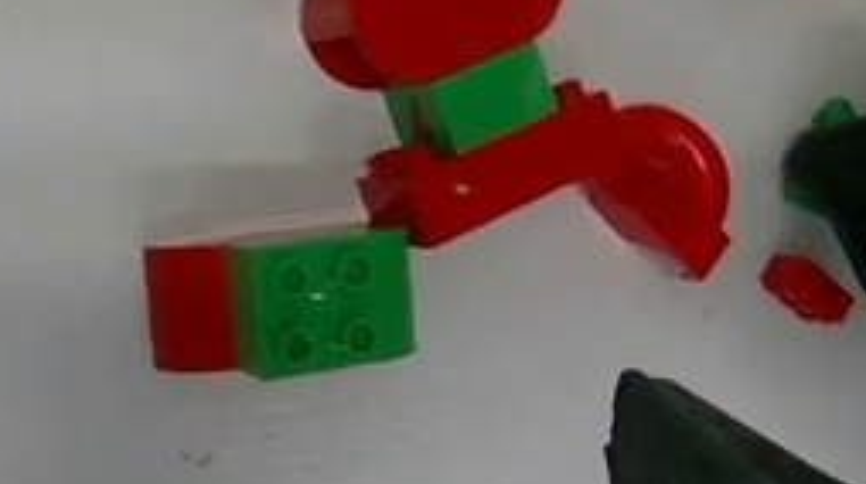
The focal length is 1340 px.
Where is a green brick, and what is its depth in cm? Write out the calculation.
Location: (318, 301)
Opposite edges: (236, 312), (409, 295)
Apparent span = sqrt((409 - 236)^2 + (312 - 295)^2) = 174 px
Physical span: about 4.3 cm
Distance from the camera = focal length * physical span / apparent span = 1340 * 4.3 / 174 = 33.1 cm
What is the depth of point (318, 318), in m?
0.317
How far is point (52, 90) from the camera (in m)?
0.328
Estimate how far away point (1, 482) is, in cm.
32.8
